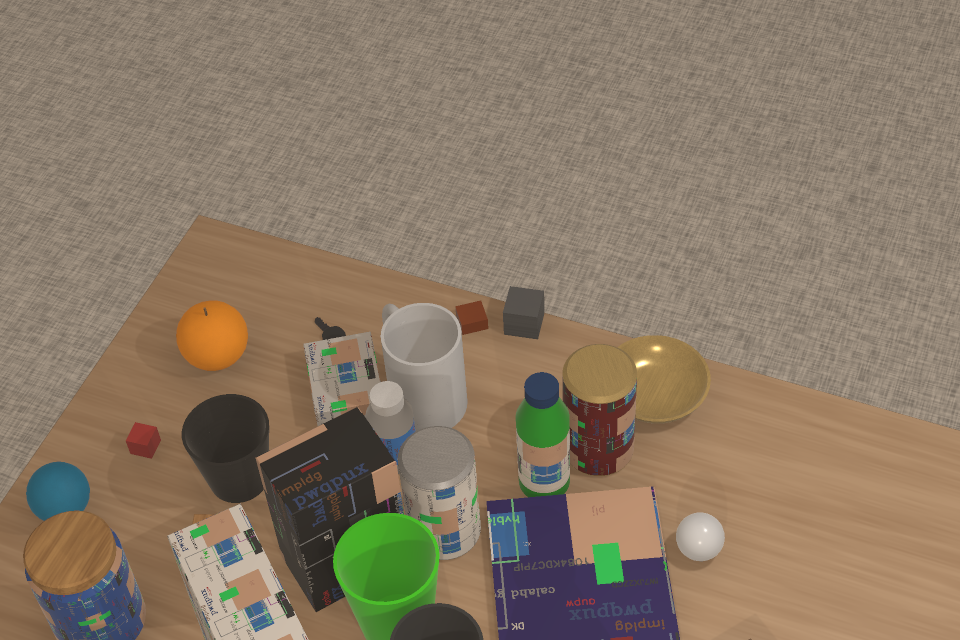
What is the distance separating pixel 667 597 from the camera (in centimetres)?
143.6

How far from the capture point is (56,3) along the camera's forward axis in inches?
122.23

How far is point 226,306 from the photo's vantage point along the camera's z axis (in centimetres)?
161.0

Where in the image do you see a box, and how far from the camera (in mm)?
[326,496], 1342 mm

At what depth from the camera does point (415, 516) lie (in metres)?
1.438

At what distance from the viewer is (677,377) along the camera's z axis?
1.596 meters

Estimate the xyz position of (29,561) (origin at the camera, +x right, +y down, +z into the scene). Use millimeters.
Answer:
(-370, 198, 1357)

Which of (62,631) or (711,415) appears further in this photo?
(711,415)

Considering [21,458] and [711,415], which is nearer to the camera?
[711,415]

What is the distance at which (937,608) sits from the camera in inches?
56.33

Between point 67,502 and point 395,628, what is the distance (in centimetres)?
35.8

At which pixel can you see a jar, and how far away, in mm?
[83,579], 1344 mm

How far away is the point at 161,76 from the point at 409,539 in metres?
1.757

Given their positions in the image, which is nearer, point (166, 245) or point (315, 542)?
point (315, 542)

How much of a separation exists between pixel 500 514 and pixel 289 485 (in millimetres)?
231

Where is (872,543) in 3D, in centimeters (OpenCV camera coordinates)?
(35.0, 20.0, 147.5)

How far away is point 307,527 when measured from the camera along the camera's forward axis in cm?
135.7

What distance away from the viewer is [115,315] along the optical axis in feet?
8.568

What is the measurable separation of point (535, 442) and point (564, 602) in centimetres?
14.1
